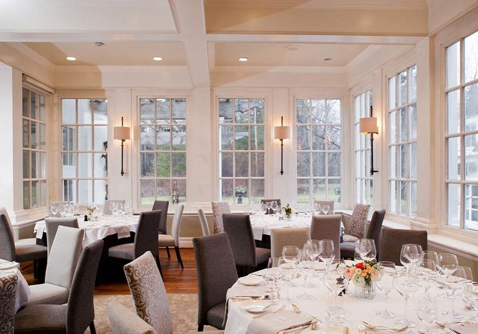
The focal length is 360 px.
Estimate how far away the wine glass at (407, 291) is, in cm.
171.5
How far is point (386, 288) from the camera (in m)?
2.025
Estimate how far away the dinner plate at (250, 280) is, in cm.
229.1
